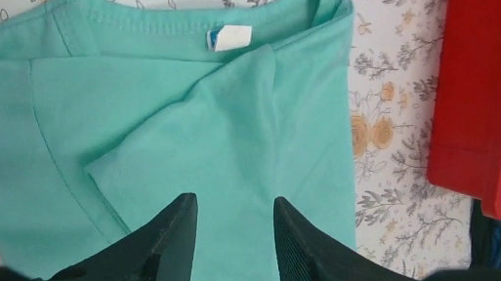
Q: Does the part of the teal cloth at pixel column 88, row 109 lie within pixel columns width / 2 to width?
A: no
Q: For the quickest grab of the teal cloth at pixel column 88, row 109, should the gripper parked at the left or right edge of the picture be used?
A: left
